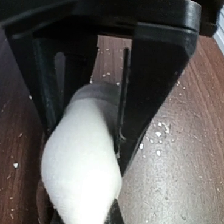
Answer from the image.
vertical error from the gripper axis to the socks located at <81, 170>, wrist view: Up 3.1 centimeters
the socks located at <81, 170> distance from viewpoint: 7.6 centimeters
